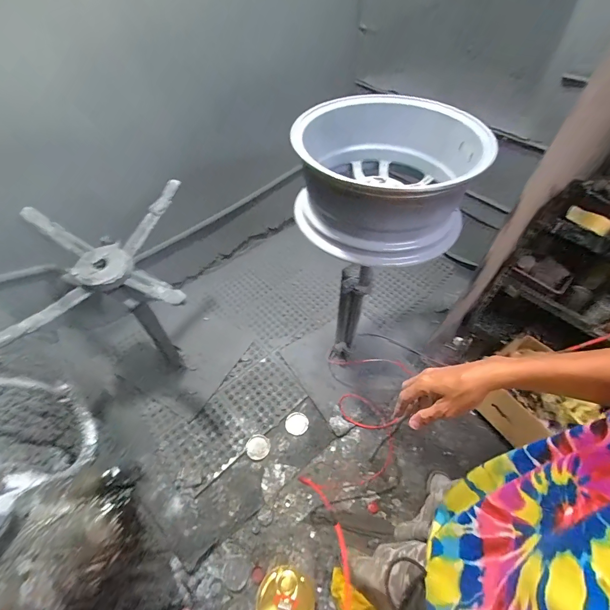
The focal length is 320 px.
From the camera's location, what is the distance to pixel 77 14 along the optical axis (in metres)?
1.098

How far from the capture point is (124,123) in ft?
4.666

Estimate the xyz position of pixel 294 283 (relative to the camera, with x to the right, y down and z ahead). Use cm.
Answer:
(-6.5, -12.8, 191.8)

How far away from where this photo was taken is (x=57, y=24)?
1.116 meters

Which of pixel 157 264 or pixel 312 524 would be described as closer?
pixel 312 524

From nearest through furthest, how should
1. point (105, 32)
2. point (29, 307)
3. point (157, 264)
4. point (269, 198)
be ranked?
point (105, 32), point (29, 307), point (157, 264), point (269, 198)

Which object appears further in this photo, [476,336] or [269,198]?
[269,198]

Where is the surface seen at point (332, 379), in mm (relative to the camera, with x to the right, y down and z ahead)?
(129, 355, 1515)

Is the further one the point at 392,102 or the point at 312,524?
the point at 312,524

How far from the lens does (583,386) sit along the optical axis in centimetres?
38.2

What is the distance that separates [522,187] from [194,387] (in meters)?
1.685

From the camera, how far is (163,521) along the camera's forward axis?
1146mm

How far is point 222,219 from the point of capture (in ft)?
6.370

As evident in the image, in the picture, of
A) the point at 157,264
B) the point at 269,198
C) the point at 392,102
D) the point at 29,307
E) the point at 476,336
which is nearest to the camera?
the point at 392,102

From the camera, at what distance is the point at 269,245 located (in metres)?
2.170

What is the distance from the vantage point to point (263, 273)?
2.013 metres

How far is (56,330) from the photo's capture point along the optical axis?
4.944 feet

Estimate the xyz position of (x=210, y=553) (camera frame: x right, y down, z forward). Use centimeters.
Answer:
(-33.9, 89.0, 113.3)

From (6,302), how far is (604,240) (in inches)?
87.28

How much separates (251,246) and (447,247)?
5.126 ft

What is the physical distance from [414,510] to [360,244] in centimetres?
107.0

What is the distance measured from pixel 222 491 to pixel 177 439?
29.7 cm

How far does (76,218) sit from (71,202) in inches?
3.48
